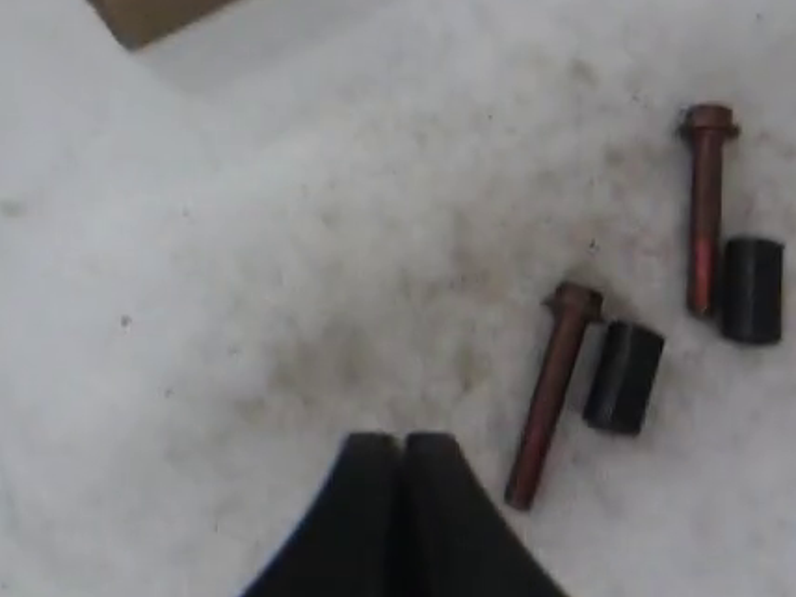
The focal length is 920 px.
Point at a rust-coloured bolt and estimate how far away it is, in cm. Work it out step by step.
Position in the image: (575, 305)
Endpoints: (504, 496), (582, 287)
Size in the image = √((582 − 504)² + (496 − 287)²) = 223 px
Physical size ≈ 7.1 cm
Distance from the camera = focal length × physical size / size in the image = 920 × 7.1 / 223 = 29.3 cm
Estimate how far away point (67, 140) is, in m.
0.312
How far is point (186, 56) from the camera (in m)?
0.323
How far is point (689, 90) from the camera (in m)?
0.333
